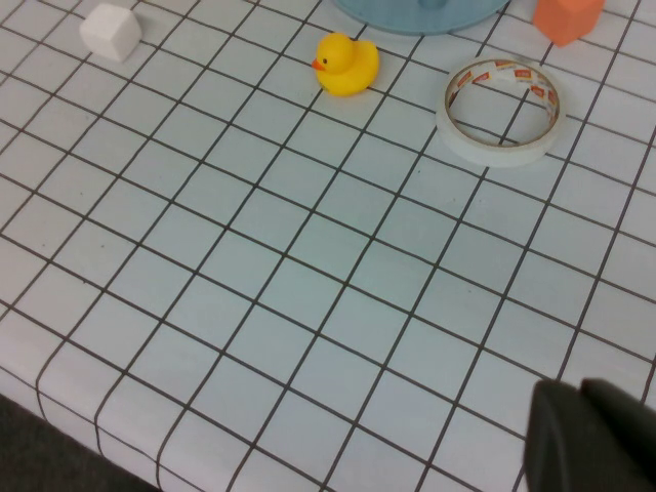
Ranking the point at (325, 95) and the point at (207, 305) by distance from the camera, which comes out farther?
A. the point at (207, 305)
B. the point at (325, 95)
B
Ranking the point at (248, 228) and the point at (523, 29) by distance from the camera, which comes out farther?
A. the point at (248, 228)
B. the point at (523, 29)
B
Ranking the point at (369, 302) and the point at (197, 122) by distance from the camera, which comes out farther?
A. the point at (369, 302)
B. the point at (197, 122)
B
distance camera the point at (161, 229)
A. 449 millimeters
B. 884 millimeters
A
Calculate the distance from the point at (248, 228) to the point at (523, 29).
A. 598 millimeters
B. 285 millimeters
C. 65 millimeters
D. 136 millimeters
B
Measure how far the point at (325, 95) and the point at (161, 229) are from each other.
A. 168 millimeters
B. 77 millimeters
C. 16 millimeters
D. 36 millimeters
A
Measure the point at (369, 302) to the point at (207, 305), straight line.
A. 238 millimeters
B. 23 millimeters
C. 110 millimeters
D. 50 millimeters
C
